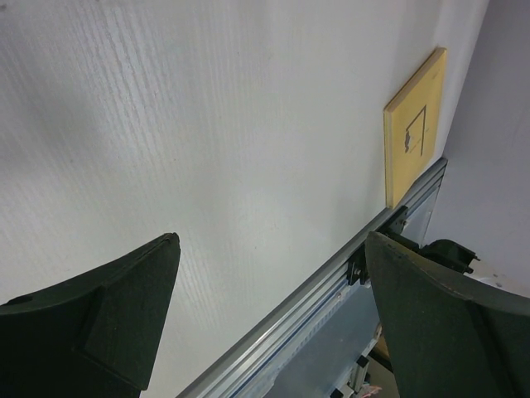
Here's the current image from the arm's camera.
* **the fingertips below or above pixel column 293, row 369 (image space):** Above
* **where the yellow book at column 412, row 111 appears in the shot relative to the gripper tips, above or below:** Above
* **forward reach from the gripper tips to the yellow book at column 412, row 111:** 31.0 centimetres
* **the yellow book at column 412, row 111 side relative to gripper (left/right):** Right
